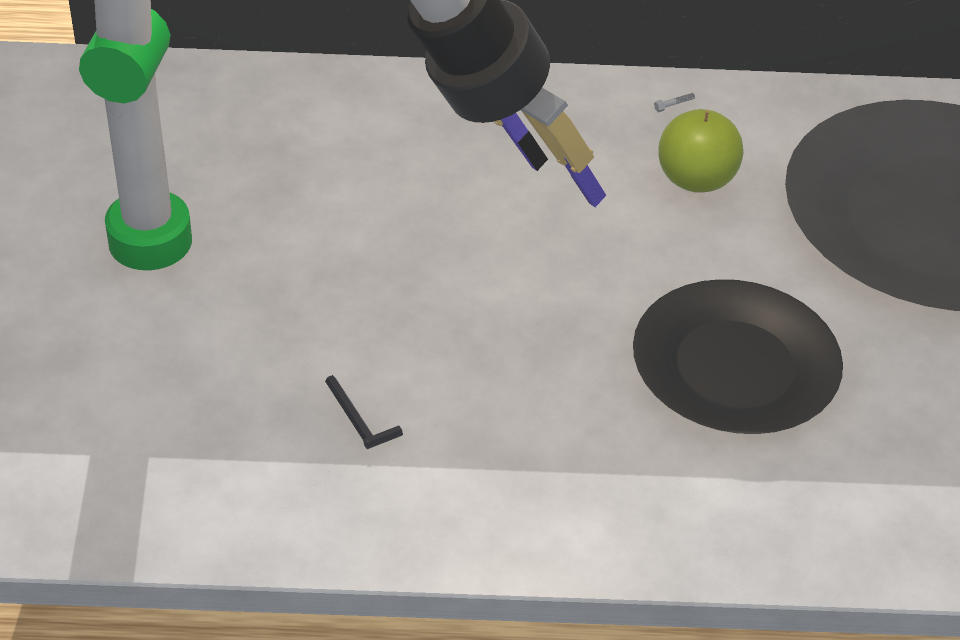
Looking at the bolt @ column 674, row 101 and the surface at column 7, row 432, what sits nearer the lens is the surface at column 7, row 432.
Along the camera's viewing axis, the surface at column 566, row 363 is 1.40 m out.
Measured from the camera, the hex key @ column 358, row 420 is 1.34 m away.
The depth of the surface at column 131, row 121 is 1.36 m.
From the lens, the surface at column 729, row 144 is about 1.50 m away.
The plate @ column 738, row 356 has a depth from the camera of 1.41 m.
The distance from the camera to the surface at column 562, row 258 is 1.48 m.
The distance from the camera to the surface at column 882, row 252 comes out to 1.50 m.
